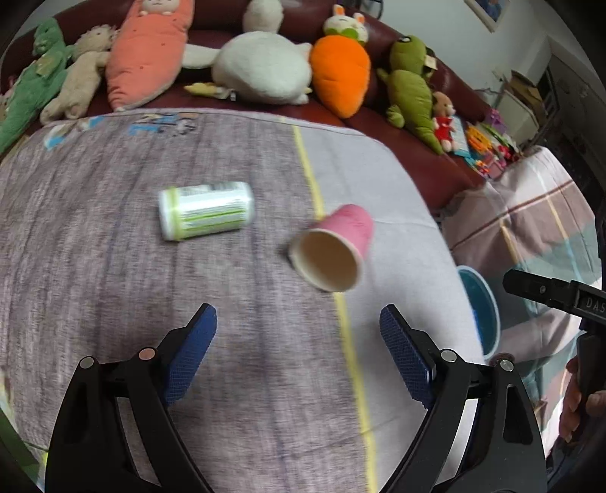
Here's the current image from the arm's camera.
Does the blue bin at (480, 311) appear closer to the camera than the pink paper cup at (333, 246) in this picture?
no
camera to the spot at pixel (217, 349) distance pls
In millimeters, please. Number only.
180
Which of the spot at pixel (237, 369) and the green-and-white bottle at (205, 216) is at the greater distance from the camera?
green-and-white bottle at (205, 216)
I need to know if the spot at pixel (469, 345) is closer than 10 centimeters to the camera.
no
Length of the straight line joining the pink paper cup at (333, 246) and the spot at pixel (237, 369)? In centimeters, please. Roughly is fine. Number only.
14
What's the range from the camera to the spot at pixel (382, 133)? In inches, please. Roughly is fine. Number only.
29
